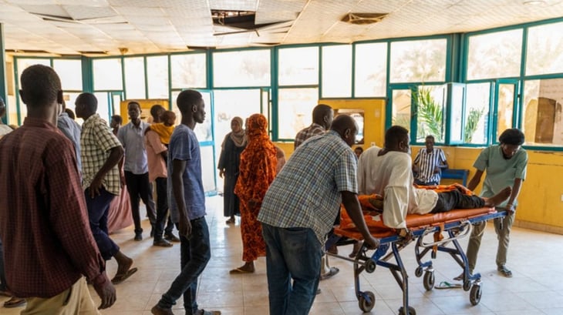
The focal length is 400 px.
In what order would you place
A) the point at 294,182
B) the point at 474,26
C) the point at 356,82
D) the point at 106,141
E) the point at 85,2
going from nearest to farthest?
1. the point at 294,182
2. the point at 106,141
3. the point at 85,2
4. the point at 474,26
5. the point at 356,82

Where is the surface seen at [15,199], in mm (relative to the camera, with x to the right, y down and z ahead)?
(-1052, 165, 1589)

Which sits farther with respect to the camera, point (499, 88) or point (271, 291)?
point (499, 88)

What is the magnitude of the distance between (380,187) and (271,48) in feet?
21.0

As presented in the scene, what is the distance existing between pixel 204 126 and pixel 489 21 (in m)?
5.63

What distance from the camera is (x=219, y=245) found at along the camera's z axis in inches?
209

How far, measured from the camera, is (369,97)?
8430 millimetres

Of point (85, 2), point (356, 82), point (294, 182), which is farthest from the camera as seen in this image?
point (356, 82)

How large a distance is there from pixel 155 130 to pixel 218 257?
1.89 meters

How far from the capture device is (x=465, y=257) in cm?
373

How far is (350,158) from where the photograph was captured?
2371mm

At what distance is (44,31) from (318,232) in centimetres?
738

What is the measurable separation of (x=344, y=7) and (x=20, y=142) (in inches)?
203

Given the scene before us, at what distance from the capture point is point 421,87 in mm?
7871

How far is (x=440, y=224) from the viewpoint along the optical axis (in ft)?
11.0

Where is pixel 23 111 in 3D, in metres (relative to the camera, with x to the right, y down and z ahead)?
(-6.66, -1.20, 10.36)

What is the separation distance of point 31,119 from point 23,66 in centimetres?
1050

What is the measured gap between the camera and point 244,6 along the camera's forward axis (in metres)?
5.86

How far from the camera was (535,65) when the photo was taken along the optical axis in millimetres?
6508

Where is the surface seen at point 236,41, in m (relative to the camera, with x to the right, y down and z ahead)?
(-0.96, -2.46, 8.52)

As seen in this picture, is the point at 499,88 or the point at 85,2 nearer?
the point at 85,2

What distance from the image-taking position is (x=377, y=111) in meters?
8.06

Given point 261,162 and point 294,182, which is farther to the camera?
point 261,162
